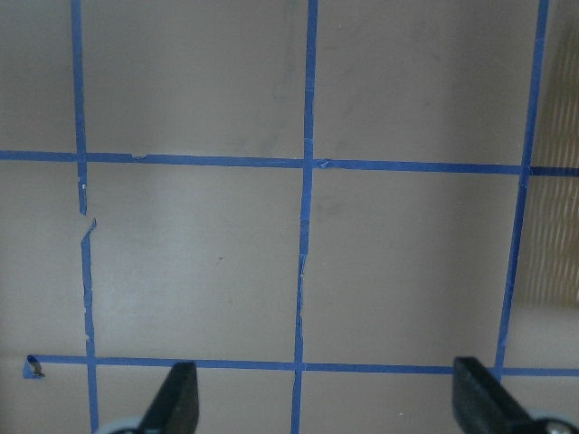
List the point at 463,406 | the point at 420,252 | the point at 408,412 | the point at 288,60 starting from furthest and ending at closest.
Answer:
the point at 408,412, the point at 420,252, the point at 288,60, the point at 463,406

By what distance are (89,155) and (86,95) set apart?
62 mm

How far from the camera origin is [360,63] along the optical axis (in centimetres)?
43.7

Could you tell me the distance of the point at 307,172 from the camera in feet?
1.499

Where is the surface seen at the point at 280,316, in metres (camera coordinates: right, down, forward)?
(-0.012, 0.115, 0.486)

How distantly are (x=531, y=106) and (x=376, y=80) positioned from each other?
0.167 metres

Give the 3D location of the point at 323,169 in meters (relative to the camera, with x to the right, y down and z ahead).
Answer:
(0.035, -0.052, 0.456)

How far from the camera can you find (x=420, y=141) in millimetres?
451

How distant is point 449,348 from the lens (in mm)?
493

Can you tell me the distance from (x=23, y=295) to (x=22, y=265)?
3.6 centimetres

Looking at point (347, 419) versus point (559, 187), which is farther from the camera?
point (347, 419)

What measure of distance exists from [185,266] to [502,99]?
389 mm

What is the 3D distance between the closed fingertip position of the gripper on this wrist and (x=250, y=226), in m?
0.316

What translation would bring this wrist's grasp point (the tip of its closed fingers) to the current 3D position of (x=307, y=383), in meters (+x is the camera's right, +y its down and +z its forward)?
(0.007, 0.141, 0.340)

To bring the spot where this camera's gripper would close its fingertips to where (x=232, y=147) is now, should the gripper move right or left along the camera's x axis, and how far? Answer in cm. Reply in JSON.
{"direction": "left", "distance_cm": 7.4}

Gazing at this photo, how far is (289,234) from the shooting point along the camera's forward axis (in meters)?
0.469

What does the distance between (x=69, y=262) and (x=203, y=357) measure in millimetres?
187

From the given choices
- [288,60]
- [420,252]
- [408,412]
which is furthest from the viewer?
[408,412]

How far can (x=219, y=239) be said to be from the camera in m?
0.470

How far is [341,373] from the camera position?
0.498 meters

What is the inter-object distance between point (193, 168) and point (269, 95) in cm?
11.3

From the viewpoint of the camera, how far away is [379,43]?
1.423 ft

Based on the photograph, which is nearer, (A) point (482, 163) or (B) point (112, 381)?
(A) point (482, 163)

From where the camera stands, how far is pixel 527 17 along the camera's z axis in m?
0.430

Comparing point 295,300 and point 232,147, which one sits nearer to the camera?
point 232,147

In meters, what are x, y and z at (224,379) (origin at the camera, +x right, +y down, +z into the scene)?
(-0.079, 0.193, 0.499)

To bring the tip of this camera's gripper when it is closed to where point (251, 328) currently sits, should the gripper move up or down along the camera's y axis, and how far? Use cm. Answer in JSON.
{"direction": "down", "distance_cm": 7.2}
